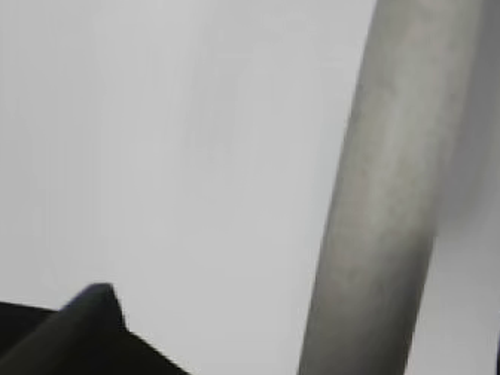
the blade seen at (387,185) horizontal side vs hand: right
